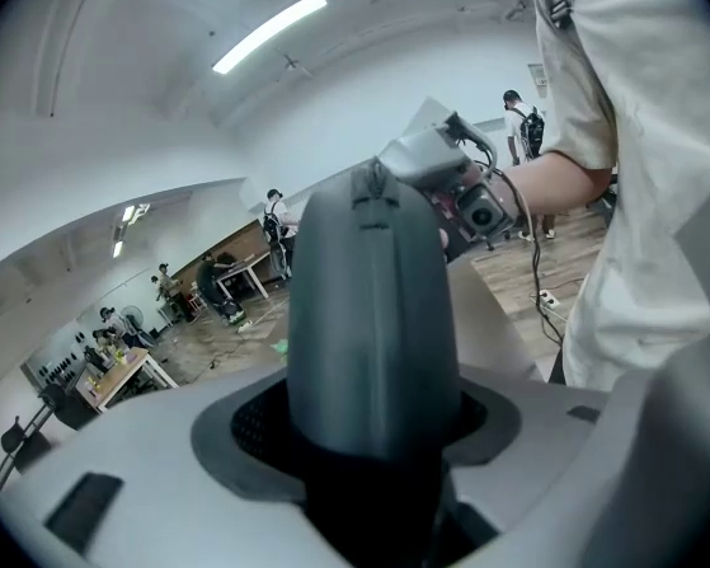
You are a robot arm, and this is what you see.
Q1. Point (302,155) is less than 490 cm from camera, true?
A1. Yep.

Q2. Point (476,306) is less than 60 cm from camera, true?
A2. Yep.

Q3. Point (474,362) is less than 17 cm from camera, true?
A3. Nope.

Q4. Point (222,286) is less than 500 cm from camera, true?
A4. Yep.

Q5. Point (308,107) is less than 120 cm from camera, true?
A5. Nope.

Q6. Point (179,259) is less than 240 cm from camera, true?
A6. Nope.

